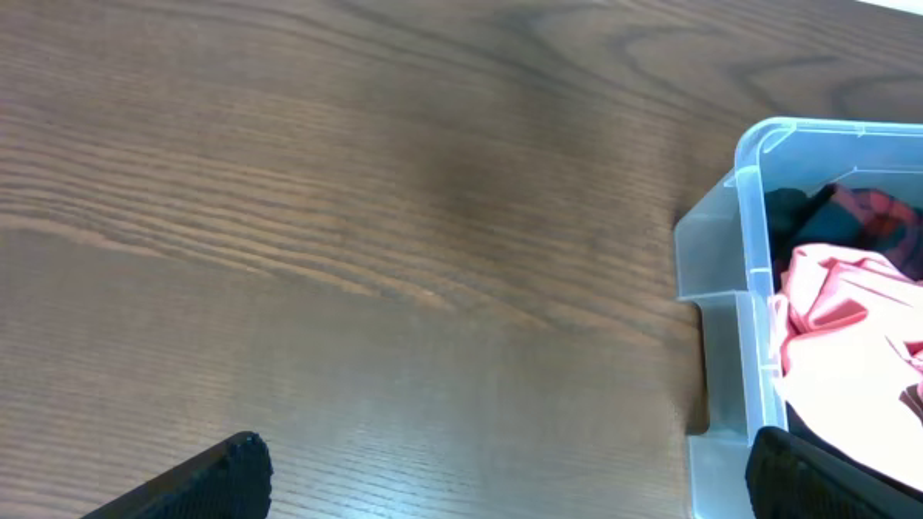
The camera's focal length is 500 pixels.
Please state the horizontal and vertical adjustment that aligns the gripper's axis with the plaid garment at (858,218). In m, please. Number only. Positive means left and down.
(-0.223, 0.029)

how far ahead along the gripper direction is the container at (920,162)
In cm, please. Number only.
23.8

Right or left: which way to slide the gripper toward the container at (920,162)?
right

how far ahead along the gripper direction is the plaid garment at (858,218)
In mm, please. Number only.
222

